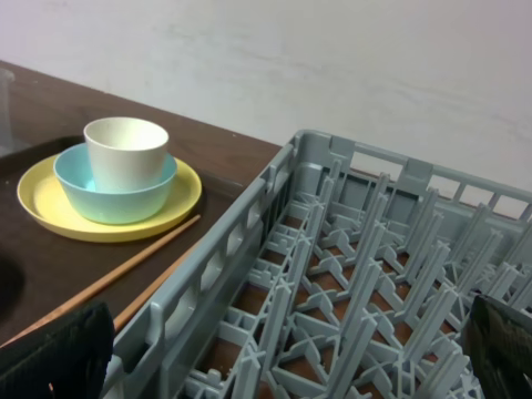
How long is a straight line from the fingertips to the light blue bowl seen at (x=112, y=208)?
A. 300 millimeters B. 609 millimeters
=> A
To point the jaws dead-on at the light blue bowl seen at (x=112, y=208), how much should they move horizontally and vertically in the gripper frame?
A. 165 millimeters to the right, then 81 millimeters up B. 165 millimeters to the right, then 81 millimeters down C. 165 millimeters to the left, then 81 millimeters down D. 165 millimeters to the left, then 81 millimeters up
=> C
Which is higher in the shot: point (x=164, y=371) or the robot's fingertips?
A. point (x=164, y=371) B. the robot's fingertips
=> B
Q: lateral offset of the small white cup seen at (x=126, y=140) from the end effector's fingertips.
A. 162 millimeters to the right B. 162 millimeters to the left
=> B
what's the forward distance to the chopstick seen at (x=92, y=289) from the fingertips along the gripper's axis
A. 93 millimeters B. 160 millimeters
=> B
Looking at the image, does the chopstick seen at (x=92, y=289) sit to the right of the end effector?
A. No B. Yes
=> A
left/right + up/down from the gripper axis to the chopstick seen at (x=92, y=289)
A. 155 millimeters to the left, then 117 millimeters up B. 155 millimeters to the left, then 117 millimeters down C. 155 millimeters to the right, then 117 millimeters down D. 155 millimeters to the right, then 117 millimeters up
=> B
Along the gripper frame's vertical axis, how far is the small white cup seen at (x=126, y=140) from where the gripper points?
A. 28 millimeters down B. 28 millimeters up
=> A
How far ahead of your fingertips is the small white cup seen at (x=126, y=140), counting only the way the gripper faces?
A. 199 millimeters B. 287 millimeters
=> B
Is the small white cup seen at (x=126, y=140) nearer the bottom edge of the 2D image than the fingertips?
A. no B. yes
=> A
